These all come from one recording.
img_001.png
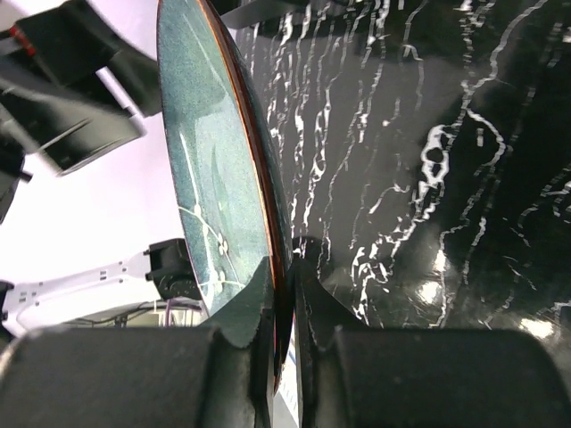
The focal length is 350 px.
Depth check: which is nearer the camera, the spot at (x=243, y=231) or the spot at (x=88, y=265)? The spot at (x=243, y=231)
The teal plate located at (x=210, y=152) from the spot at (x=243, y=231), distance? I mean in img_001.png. 0.050 metres
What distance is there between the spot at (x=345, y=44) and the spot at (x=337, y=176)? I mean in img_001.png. 0.133 metres
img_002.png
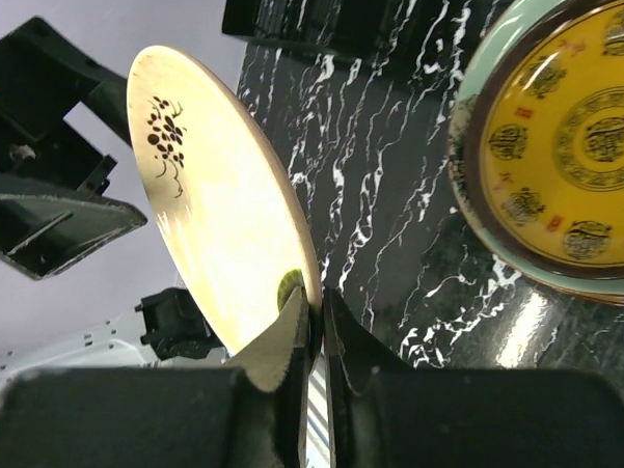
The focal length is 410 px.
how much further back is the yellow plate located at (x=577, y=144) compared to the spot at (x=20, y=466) 0.193 metres
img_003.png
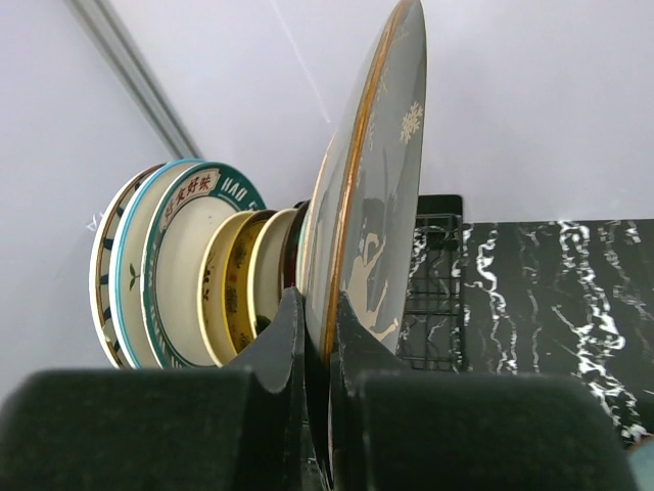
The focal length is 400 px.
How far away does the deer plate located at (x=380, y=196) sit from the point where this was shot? 0.190 metres
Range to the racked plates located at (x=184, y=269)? 0.306 metres
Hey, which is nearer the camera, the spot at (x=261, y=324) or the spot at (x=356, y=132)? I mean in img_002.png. The spot at (x=261, y=324)
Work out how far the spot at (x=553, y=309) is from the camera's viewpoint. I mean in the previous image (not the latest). 0.273 metres
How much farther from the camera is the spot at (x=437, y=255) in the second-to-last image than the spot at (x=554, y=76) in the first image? 0.169 metres
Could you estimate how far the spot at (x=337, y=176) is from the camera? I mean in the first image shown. 0.361 metres
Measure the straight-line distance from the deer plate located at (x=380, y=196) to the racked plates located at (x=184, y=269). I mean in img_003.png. 0.183 metres
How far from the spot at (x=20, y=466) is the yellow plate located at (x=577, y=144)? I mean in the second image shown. 0.265 metres
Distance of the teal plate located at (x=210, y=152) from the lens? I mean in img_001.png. 0.195 metres
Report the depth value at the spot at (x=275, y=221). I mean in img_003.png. 0.316 metres
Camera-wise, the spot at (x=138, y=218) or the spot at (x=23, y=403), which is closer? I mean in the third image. The spot at (x=23, y=403)
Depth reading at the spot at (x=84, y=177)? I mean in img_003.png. 0.455 metres
